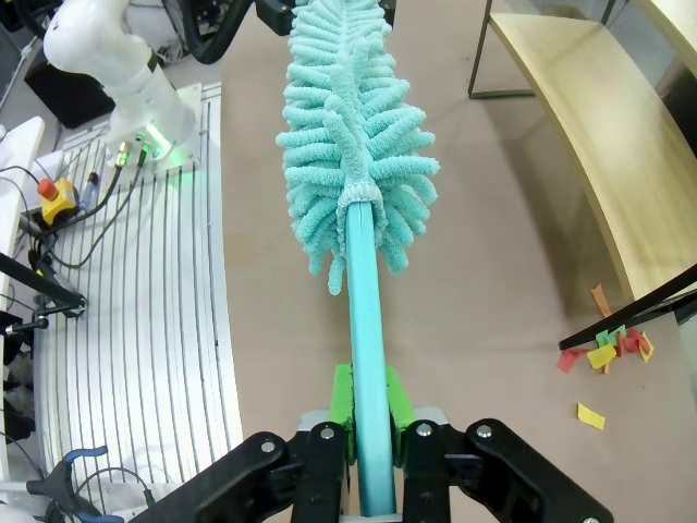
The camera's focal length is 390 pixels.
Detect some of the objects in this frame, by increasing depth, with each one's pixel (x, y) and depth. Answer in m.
wooden shelf: [638, 169]; 0.317 m
yellow paper scrap: [586, 415]; 0.385 m
blue-handled clamp: [58, 486]; 0.401 m
yellow paper scrap: [599, 357]; 0.404 m
red paper scrap: [631, 343]; 0.406 m
red paper scrap: [567, 359]; 0.413 m
orange paper scrap: [598, 294]; 0.435 m
black box: [75, 99]; 1.680 m

